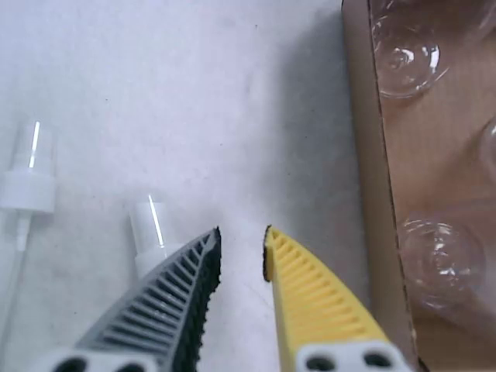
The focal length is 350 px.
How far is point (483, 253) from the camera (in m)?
0.150
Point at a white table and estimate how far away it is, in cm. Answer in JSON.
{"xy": [155, 77], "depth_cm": 18.1}
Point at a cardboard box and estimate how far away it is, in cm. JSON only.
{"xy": [364, 155], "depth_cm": 14.5}
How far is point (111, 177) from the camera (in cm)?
17.3
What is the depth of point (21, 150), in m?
0.166
